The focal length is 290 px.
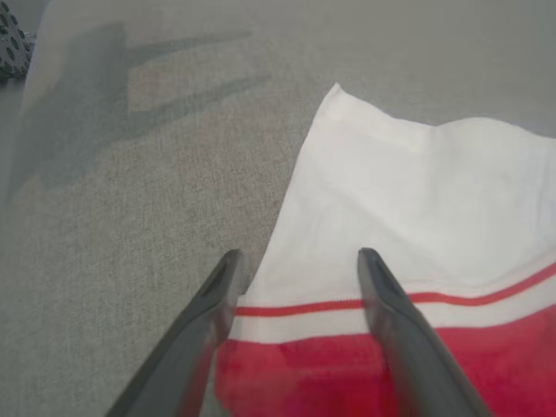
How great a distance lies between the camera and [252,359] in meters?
0.096

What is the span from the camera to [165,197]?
0.492 feet

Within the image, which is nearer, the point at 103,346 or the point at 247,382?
the point at 247,382

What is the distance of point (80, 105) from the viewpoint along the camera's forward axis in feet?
0.655

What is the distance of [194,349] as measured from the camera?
0.067m

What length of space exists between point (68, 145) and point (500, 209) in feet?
0.774

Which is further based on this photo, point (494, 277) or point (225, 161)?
point (225, 161)

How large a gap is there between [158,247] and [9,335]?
3.02 inches

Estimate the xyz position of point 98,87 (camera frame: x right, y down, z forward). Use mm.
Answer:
(-122, -82, 206)

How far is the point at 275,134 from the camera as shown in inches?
6.41

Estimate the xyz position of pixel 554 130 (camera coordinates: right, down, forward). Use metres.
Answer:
(0.164, -0.047, 0.158)

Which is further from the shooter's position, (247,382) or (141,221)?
(141,221)

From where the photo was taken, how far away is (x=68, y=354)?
117 millimetres

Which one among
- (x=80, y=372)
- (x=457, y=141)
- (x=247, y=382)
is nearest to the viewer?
(x=247, y=382)

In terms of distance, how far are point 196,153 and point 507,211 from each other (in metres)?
0.152

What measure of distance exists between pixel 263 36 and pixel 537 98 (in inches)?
7.55

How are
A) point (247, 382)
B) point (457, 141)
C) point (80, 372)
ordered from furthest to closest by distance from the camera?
point (457, 141), point (80, 372), point (247, 382)

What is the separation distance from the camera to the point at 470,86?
18.0 centimetres

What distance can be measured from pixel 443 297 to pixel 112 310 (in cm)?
13.6

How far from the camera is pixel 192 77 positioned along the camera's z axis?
0.658 ft

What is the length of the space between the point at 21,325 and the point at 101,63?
0.594 feet

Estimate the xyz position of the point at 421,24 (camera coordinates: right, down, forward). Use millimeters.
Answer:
(112, -144, 224)

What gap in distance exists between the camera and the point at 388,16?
231mm
